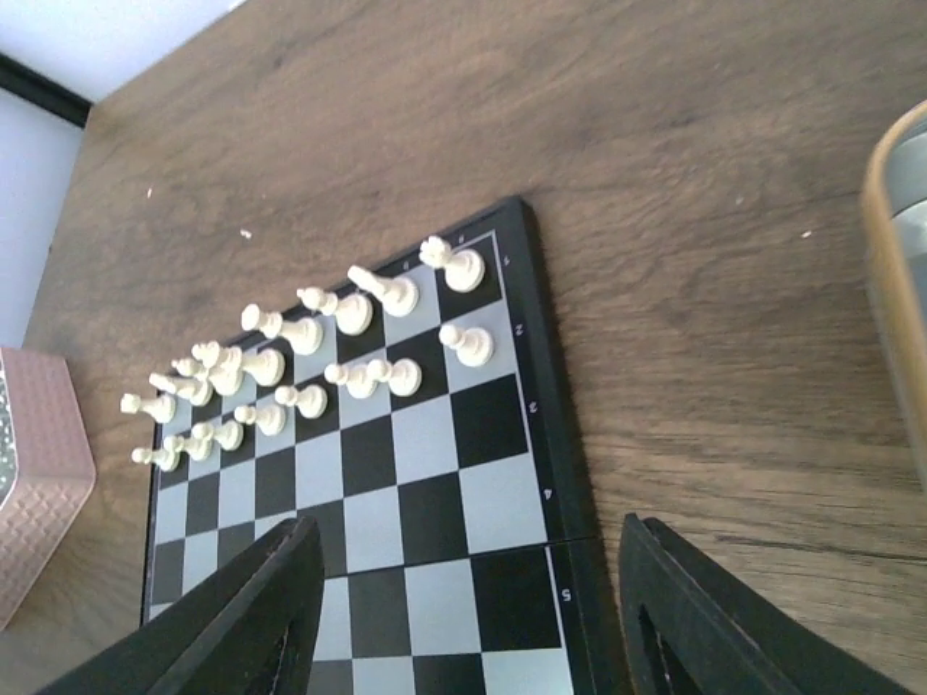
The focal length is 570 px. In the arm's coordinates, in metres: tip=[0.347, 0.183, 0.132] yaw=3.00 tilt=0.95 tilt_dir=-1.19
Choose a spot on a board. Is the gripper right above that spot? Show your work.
Board: at (445, 493)
Where the gripper would land: (672, 550)
Error right in the image ≈ -0.081 m
Error up in the image ≈ 0.022 m
Image right, in the arm's axes = (cos(yaw), sin(yaw)) = (cos(3.00), sin(3.00)) = (-0.990, 0.141)
Image up, in the arm's axes = (-sin(yaw), cos(yaw)) = (-0.141, -0.990)
Move = error right × image right + error up × image up = -0.081 × (-0.990, 0.141) + 0.022 × (-0.141, -0.990) = (0.077, -0.033) m
Goal = tip + move = (0.347, 0.183) + (0.077, -0.033) = (0.424, 0.150) m
Distance to move = √(0.077² + (-0.033)²) = 0.084 m
Lined up (within 0.02 m)? 0.084 ≥ 0.02, so no
